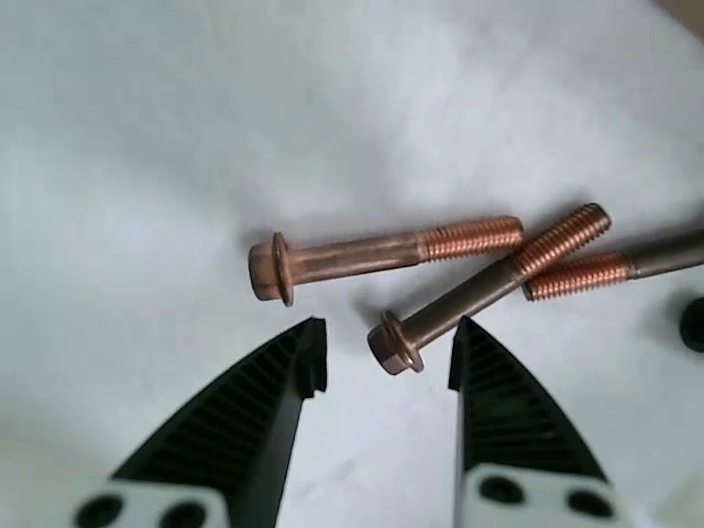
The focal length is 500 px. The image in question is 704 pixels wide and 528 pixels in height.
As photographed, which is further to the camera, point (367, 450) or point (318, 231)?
point (367, 450)

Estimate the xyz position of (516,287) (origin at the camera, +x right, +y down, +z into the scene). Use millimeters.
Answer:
(47, 7, 141)

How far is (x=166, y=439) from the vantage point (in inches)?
3.48

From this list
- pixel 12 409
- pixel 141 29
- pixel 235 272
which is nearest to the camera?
pixel 141 29

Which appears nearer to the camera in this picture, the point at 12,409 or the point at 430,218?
the point at 430,218

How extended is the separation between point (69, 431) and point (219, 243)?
0.093 meters

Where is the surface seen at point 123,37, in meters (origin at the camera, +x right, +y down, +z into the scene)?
(-0.057, -0.056, 0.125)

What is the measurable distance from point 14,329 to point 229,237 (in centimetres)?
7.9

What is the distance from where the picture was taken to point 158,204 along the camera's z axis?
143 millimetres

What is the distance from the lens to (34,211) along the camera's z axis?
0.144 m

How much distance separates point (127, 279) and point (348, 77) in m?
0.090

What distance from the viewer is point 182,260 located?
0.492 feet

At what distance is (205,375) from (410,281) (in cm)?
7.6

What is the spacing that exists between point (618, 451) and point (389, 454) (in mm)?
81

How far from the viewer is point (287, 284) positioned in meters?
0.136

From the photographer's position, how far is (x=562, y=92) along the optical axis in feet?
0.420

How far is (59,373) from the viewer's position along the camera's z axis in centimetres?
16.6

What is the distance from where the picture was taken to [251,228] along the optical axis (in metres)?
0.145

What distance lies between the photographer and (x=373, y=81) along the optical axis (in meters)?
0.128

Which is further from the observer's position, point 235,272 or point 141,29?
point 235,272

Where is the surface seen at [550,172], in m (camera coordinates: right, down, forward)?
(0.054, -0.025, 0.136)

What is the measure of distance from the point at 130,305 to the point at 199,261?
0.028m

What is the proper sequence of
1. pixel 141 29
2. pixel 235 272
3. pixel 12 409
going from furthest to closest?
pixel 12 409 → pixel 235 272 → pixel 141 29
